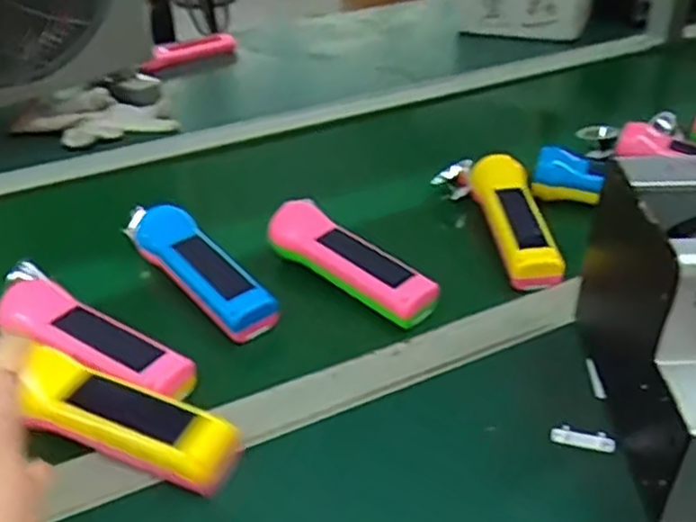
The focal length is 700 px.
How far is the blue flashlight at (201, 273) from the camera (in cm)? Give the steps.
Edge pixels: (136, 206), (265, 332)
True span: about 15.2 cm
Apparent span = sqrt((265 - 136)^2 + (332 - 206)^2) = 180 px
Depth = focal length * true span / apparent span = 700 * 15.2 / 180 = 59.1 cm
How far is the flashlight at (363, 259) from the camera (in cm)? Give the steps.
Edge pixels: (273, 214), (428, 316)
True span: about 15.7 cm
Apparent span = sqrt((428 - 273)^2 + (316 - 214)^2) = 186 px
Depth = focal length * true span / apparent span = 700 * 15.7 / 186 = 59.1 cm
